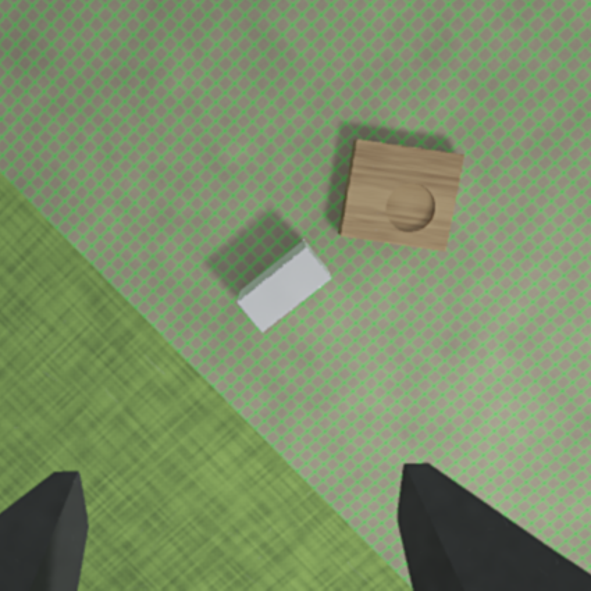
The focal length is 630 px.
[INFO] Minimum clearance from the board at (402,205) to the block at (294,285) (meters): 0.02
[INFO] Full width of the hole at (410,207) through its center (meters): 0.03
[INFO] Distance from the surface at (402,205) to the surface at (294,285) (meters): 0.09
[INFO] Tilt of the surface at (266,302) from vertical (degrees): 90
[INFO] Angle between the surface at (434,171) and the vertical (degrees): 90
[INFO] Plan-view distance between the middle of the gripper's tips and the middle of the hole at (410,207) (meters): 0.10
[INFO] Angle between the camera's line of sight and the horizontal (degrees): 78
